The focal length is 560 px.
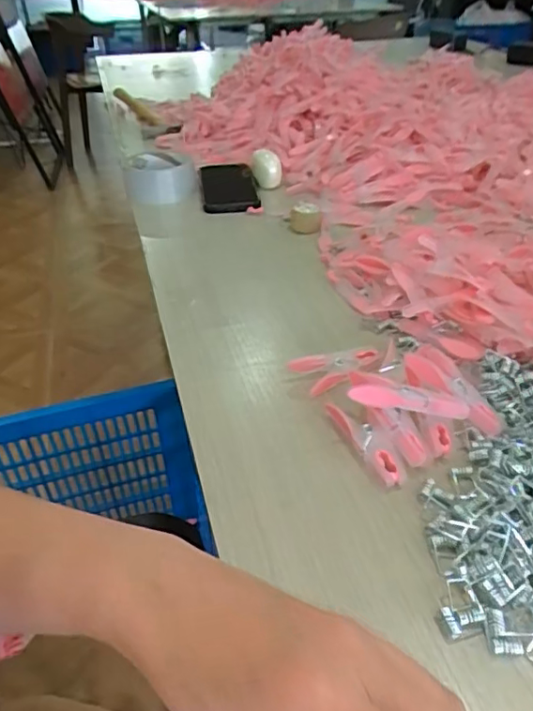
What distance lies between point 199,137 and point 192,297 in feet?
1.61

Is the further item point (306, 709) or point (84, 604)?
point (84, 604)

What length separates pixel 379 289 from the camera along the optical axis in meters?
0.53

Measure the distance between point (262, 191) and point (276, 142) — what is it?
152 millimetres

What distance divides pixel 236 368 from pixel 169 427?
0.58 m

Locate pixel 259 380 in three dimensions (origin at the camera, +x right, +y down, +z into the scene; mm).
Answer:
(-6, 20, 441)

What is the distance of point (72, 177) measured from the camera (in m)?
2.05

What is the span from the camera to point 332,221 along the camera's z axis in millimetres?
676

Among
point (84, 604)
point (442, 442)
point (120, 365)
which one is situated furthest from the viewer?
point (120, 365)

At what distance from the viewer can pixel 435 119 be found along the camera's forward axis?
86.0cm

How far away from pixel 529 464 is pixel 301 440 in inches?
5.73

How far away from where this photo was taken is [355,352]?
17.74 inches

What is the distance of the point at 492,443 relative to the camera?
1.233ft

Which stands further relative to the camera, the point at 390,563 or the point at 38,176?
the point at 38,176

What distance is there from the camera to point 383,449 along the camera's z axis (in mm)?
367

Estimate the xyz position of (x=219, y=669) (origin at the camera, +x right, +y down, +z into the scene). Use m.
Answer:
(-0.016, 0.106, 0.189)

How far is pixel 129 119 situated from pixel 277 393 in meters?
0.75

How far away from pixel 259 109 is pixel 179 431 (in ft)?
1.86

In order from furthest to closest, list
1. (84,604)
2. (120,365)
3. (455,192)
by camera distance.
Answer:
(120,365) > (455,192) > (84,604)

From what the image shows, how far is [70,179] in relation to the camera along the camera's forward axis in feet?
6.70

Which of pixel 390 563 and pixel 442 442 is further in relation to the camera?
pixel 442 442

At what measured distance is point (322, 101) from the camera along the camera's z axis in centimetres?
91.0

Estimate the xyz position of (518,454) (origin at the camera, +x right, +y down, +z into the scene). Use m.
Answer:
(0.162, 0.064, 0.360)
